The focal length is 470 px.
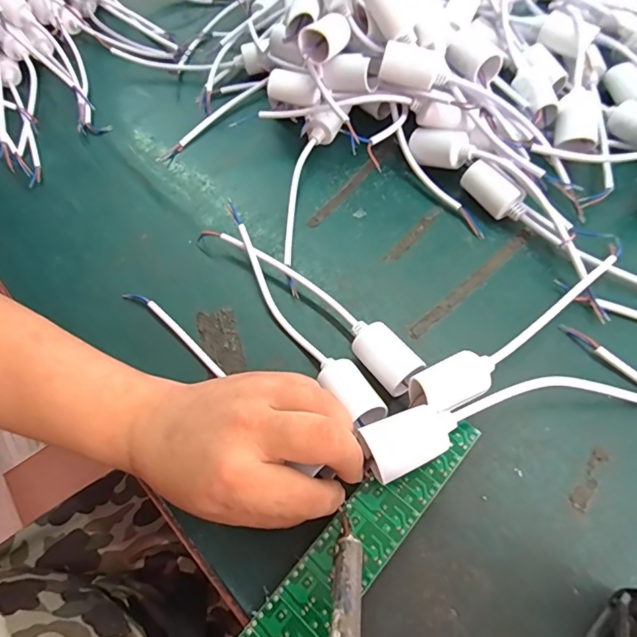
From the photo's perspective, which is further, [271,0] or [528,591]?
[271,0]

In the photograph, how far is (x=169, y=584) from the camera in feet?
1.196

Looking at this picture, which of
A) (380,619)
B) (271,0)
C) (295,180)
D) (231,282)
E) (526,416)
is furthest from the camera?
(271,0)

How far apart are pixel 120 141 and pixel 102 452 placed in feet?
1.057

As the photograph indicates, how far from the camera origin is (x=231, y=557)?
269 mm

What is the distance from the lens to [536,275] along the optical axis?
14.00 inches

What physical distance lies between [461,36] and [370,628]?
437 millimetres

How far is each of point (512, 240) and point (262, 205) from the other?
0.666ft

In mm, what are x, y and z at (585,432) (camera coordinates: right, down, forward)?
(165, 71, 296)

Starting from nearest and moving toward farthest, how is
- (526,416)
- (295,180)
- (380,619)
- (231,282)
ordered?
(380,619), (526,416), (231,282), (295,180)

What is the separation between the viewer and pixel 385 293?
35.2 centimetres

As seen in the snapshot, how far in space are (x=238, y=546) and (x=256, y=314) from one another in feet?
0.517

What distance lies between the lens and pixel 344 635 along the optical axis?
194 millimetres

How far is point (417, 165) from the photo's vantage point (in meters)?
0.403

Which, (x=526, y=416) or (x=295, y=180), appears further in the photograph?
(x=295, y=180)

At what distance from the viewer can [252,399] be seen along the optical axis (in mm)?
242

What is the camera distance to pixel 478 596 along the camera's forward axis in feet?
0.843

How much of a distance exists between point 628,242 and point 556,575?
247 millimetres

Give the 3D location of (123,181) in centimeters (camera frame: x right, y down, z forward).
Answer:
(-17.9, -12.5, 42.0)

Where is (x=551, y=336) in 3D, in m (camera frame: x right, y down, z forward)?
(0.160, 0.012, 0.329)

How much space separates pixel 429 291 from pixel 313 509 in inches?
7.35

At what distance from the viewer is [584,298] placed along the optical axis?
0.337 meters

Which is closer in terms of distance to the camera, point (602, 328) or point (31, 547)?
point (602, 328)
